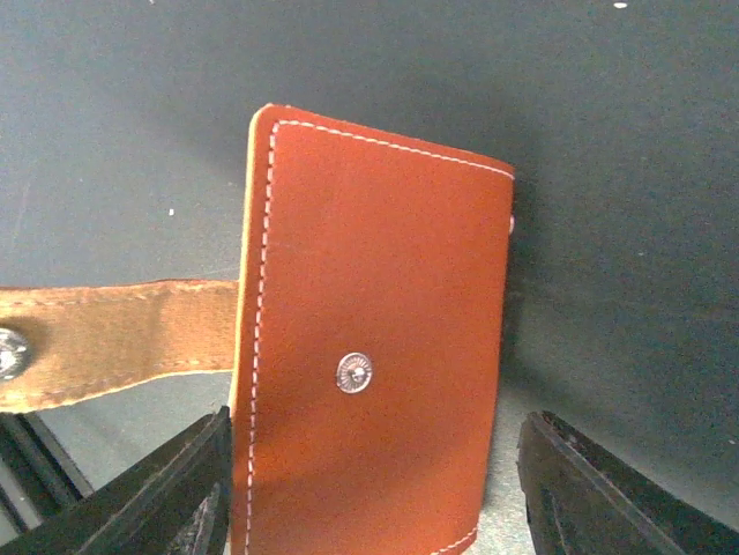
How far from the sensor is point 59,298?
0.076 metres

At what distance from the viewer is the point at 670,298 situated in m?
0.117

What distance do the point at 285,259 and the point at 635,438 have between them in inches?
4.08

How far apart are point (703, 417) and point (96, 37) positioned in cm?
29.2

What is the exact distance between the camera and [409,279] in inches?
4.12

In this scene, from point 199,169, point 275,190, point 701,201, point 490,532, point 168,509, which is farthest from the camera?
point 199,169

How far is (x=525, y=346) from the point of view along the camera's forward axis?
0.433ft

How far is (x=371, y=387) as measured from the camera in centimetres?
10.3

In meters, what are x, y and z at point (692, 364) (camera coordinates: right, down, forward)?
(0.084, 0.022, 0.114)

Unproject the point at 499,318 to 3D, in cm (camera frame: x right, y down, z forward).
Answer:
(3.7, 1.1, 12.5)

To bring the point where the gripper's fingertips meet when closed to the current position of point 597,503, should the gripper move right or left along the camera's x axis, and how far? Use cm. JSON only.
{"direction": "right", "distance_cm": 3.0}

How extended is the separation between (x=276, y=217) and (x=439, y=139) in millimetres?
78

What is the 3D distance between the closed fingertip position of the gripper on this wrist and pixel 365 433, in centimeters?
0.8

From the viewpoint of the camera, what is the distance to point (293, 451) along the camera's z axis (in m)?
0.094

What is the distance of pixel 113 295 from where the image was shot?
0.269 ft

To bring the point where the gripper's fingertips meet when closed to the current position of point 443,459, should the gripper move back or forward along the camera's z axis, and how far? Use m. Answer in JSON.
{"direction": "forward", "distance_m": 0.022}

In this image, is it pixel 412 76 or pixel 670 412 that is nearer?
pixel 670 412

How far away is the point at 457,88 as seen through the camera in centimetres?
14.3

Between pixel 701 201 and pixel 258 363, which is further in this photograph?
pixel 701 201

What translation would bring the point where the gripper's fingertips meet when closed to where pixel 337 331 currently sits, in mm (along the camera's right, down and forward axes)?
(-9, -22, 1)

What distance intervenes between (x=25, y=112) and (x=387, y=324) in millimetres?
265

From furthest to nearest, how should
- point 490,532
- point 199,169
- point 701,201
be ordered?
point 199,169 → point 490,532 → point 701,201

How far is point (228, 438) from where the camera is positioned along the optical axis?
87 mm

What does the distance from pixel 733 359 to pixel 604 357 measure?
29mm

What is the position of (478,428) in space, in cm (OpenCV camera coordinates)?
(3.1, 4.1, 12.3)

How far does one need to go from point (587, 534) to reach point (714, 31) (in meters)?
0.125

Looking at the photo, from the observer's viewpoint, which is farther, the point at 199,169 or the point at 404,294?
the point at 199,169
